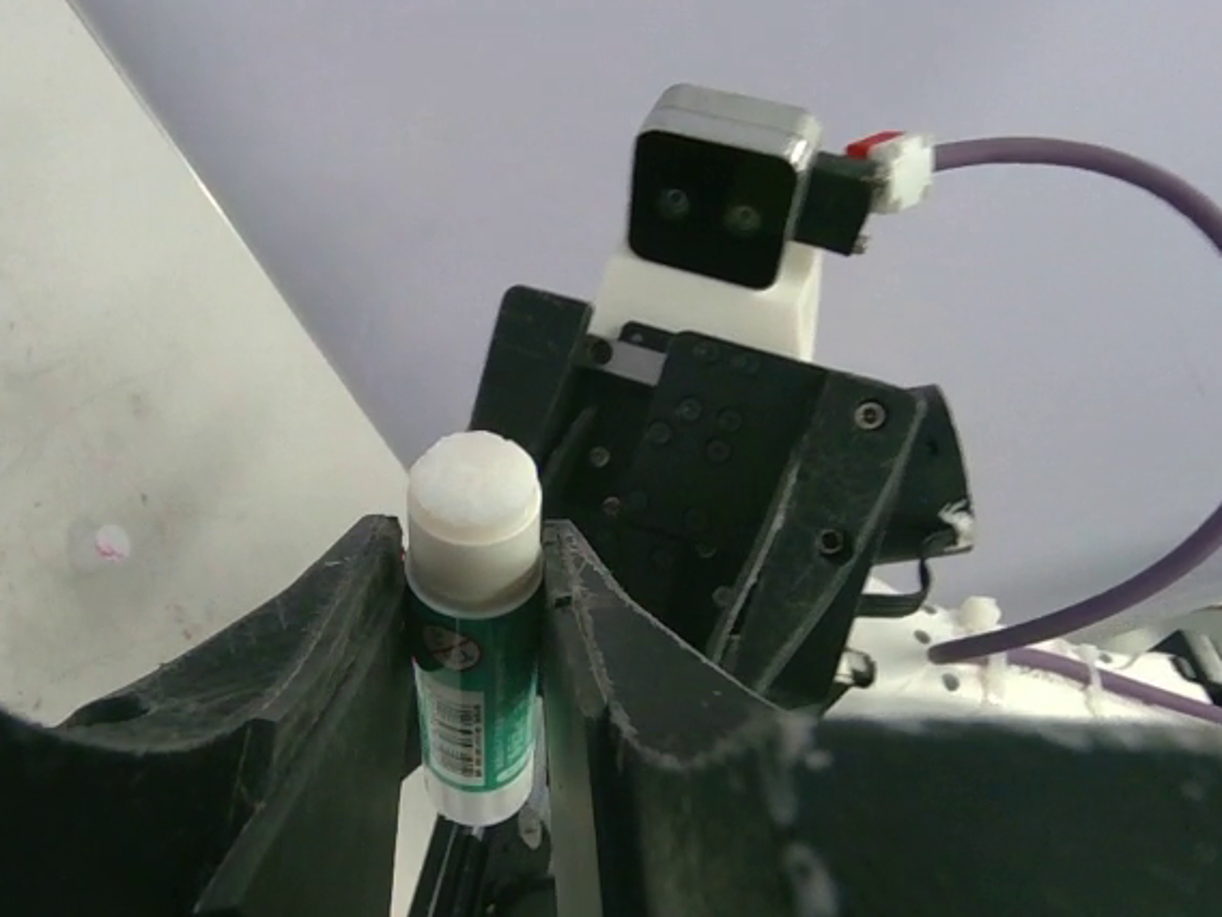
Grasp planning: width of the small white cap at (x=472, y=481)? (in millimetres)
Just about 17 mm.

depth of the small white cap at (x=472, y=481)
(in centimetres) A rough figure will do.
Close to 12 cm.

